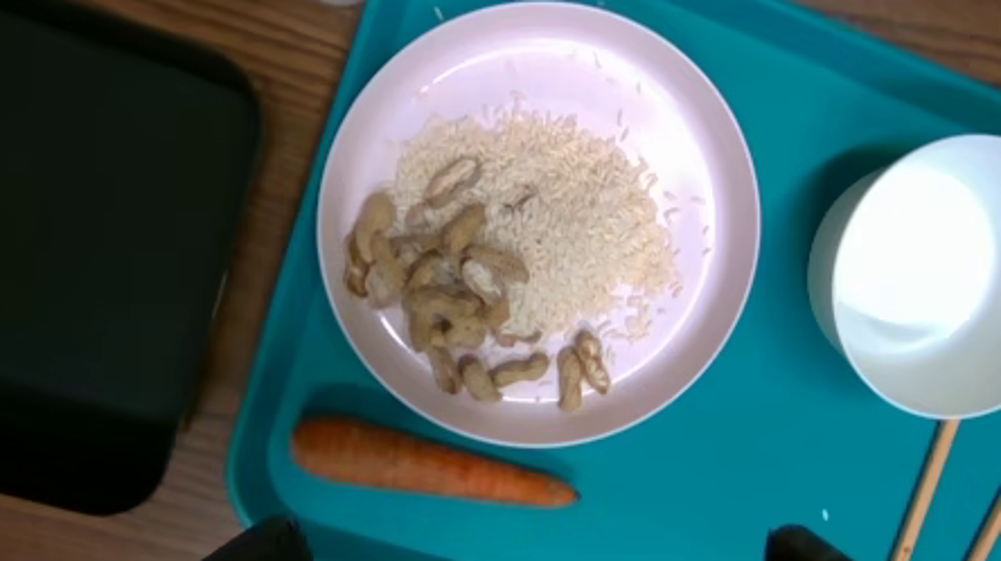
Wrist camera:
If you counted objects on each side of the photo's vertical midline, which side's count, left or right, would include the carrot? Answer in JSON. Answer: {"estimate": "left"}
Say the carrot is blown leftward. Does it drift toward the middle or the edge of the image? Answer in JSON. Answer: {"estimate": "the edge"}
